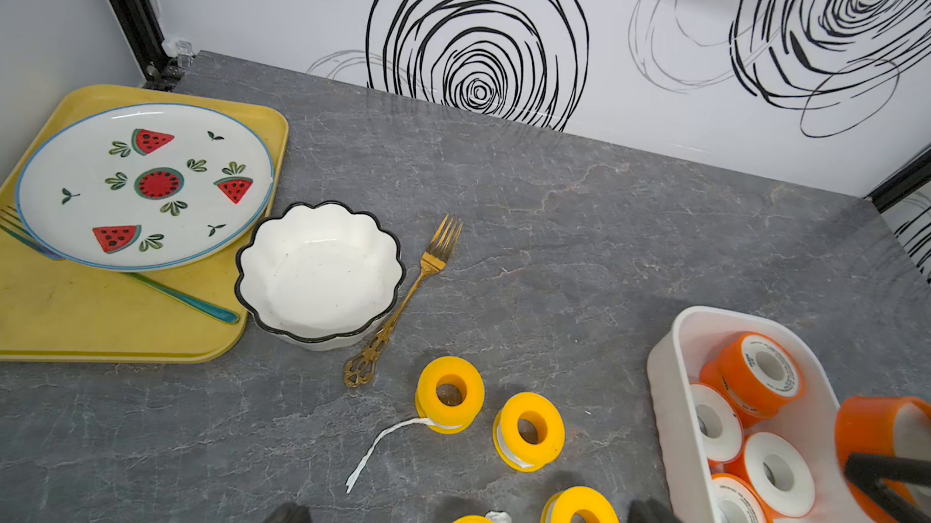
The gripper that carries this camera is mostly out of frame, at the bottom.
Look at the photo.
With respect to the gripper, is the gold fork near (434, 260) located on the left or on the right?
left
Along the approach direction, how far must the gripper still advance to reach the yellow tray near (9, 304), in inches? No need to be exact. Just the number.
8
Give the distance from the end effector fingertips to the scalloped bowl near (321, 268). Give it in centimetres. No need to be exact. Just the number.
33
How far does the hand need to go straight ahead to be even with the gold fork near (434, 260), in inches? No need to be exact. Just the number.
13
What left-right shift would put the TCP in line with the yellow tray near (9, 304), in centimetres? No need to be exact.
left: 37
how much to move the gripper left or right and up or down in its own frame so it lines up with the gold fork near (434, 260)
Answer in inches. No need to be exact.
left: 1 / down: 3
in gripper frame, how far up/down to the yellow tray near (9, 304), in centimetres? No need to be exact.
down: 6
